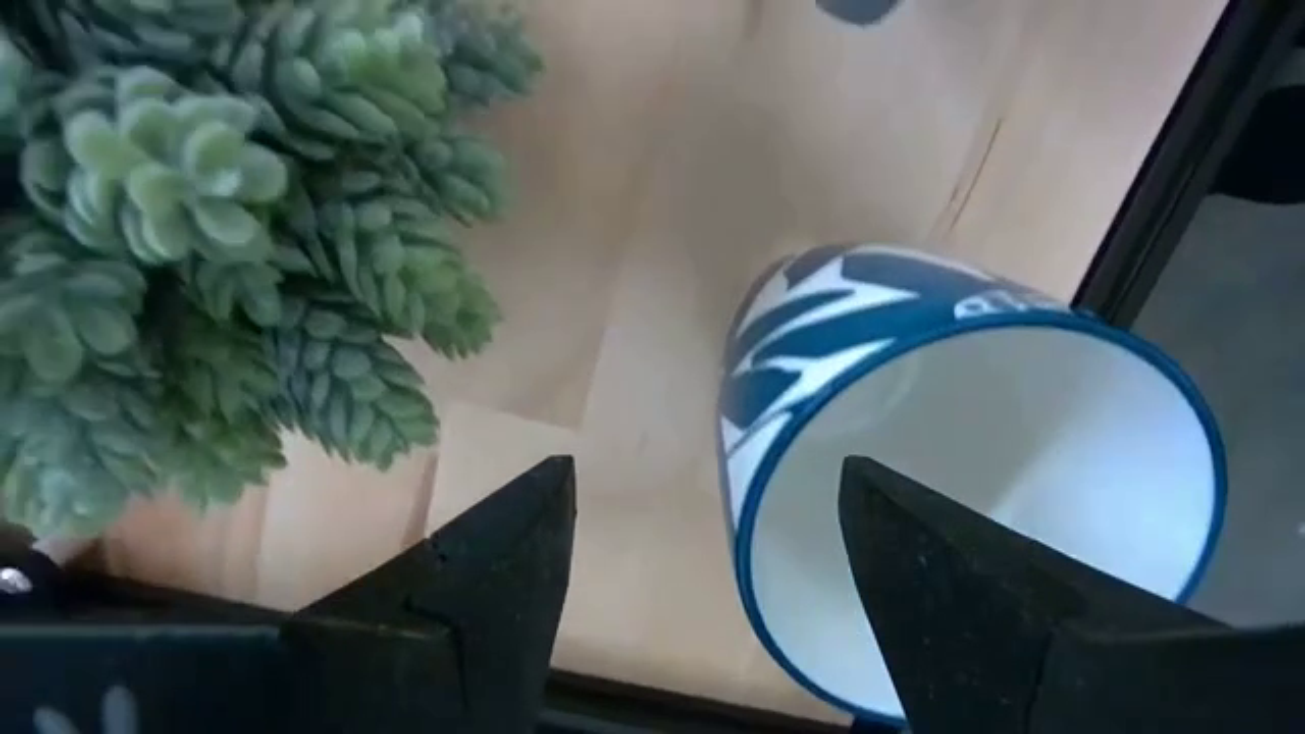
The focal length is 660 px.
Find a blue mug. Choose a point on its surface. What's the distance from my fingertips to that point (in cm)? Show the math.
Where the fingertips would meet: at (717, 488), depth ≈ 11.0 cm
Blue mug: at (845, 384), depth ≈ 10.2 cm
Ahead = object depth - fingertip depth = 10.2 - 11.0 = -0.8 cm
Right of the fingertips ≈ 1.9 cm
Down from the fingertips ≈ -1.7 cm
Distance = √(ahead² + right² + down²) = √((-0.8)² + 1.9² + (-1.7)²) = 2.7 cm
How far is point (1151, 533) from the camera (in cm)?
12.6
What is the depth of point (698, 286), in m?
0.21
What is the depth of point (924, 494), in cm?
8.9
